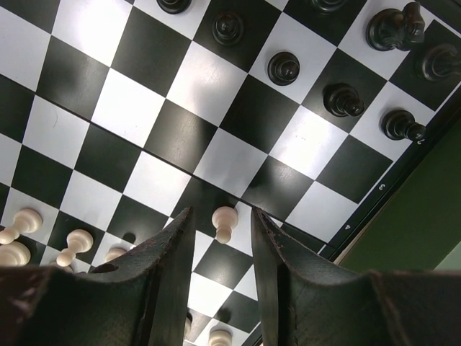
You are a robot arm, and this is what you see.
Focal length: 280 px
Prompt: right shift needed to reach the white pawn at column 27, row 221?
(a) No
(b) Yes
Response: (a)

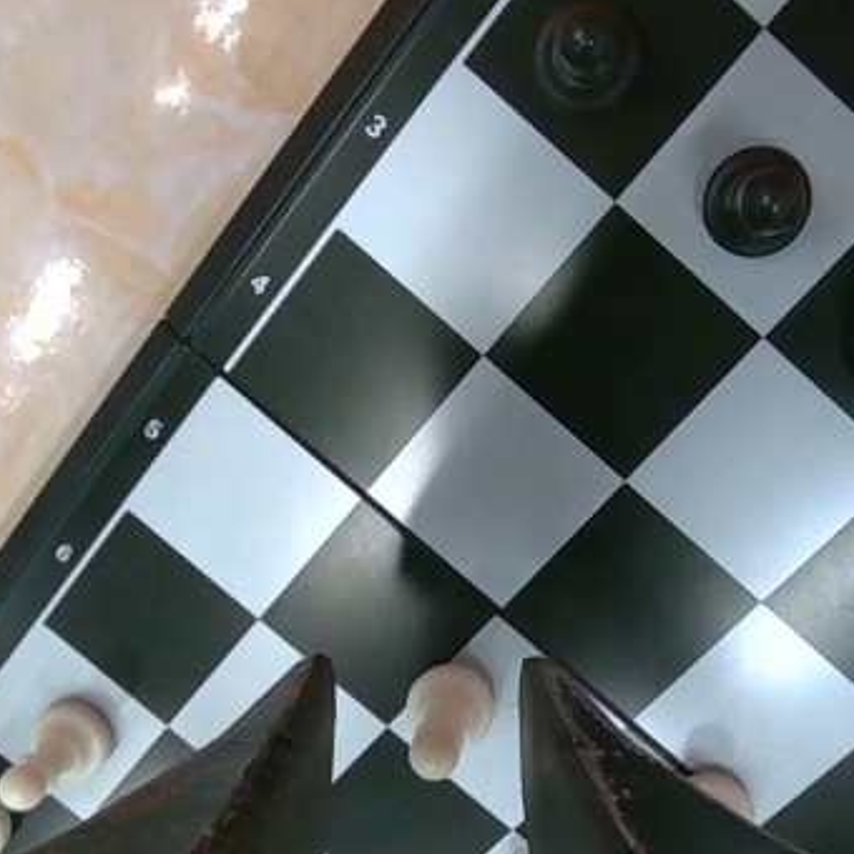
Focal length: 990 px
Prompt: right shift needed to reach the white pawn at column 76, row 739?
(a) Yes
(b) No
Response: (b)

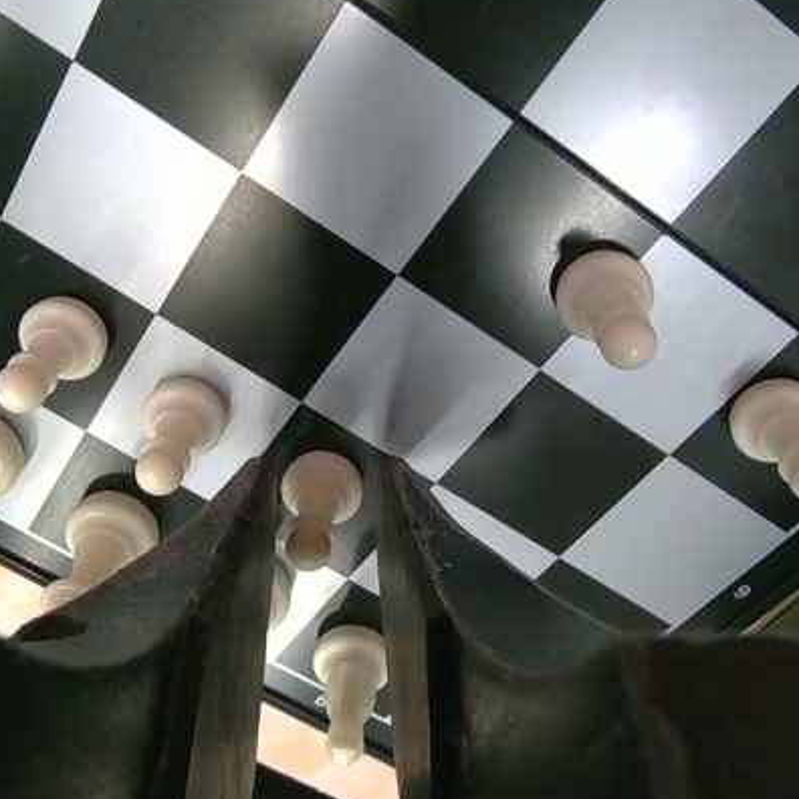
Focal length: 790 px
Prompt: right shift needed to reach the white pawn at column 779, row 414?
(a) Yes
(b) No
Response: (a)

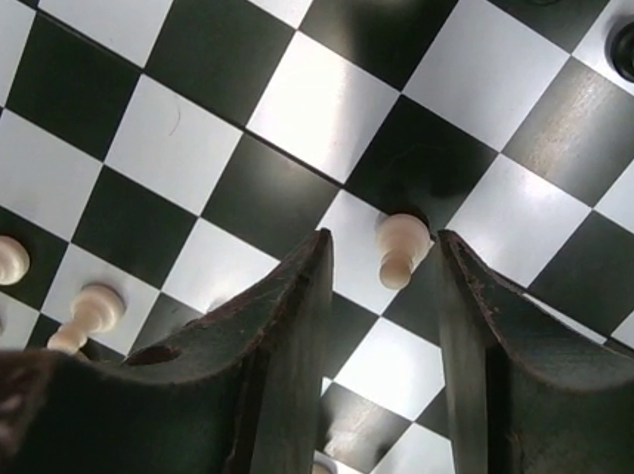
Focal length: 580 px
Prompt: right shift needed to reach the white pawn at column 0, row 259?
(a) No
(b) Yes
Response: (a)

